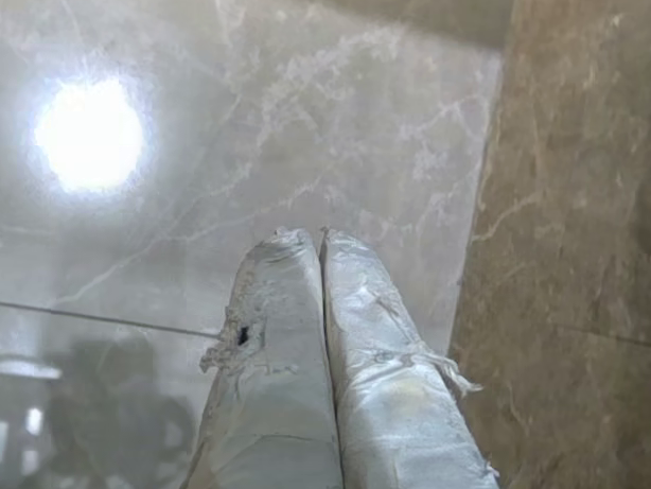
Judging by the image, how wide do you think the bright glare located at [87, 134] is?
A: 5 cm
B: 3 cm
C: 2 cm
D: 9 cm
D
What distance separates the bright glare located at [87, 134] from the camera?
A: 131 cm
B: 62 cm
B
